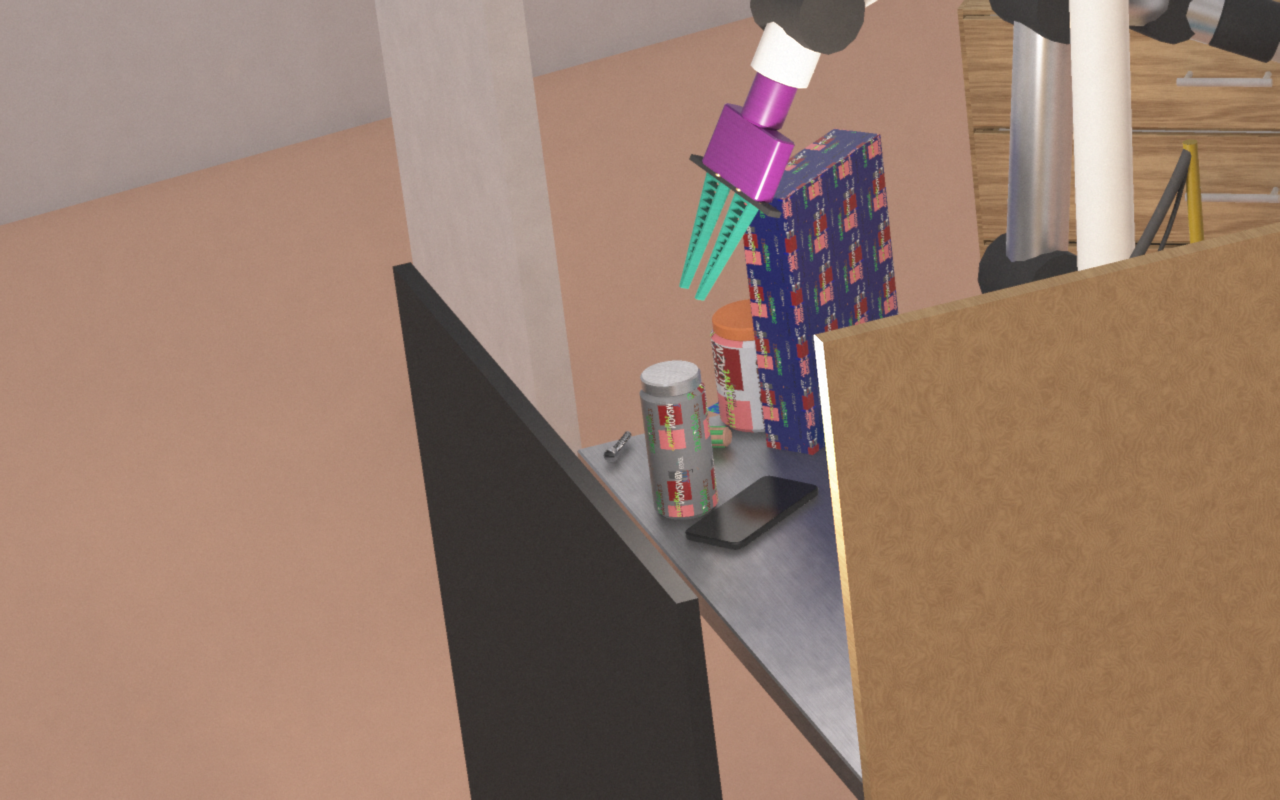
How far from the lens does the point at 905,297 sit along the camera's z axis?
7.231 m

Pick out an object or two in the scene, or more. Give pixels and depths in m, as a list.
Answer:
- jar [678, 440]: 4.678 m
- phone [751, 512]: 4.698 m

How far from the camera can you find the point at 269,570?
659.0 centimetres

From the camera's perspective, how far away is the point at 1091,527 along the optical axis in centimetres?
409.7

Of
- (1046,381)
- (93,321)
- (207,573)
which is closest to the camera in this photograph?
(1046,381)

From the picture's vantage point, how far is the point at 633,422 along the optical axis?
6.914 m

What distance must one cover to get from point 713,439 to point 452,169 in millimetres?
1836

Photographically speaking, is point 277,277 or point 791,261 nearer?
point 791,261

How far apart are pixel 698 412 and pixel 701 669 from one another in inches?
27.30

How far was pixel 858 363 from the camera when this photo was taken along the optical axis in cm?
396.3

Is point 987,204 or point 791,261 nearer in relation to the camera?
point 791,261

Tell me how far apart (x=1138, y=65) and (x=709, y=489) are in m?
1.468

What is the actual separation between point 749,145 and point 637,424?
2.664 m

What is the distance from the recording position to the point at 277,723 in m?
6.154

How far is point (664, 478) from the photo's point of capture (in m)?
4.700

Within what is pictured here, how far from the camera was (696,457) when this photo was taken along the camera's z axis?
4.691 metres

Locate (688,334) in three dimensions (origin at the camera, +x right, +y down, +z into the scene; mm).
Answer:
(75, -102, 7196)

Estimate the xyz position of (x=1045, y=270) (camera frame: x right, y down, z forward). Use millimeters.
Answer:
(411, -131, 4699)
